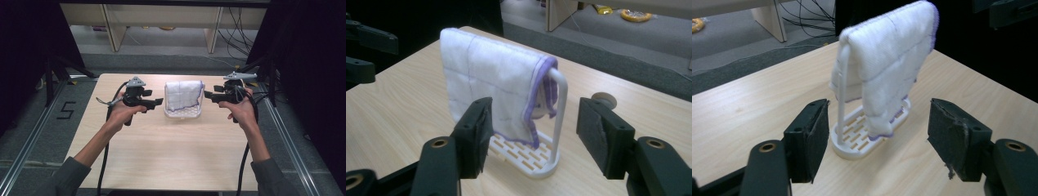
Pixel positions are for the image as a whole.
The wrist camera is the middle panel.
Q: Camera-to-cloth at pixel (x=485, y=73) range?
A: 18.1 cm
Q: Camera-to-pixel (x=369, y=164) range?
A: 31.8 cm
Q: Camera-to-pixel (x=492, y=51) range?
A: 17.0 cm
Q: Camera-to-pixel (x=687, y=104) range?
A: 33.6 cm
Q: Camera-to-pixel (x=568, y=111) range?
A: 35.3 cm
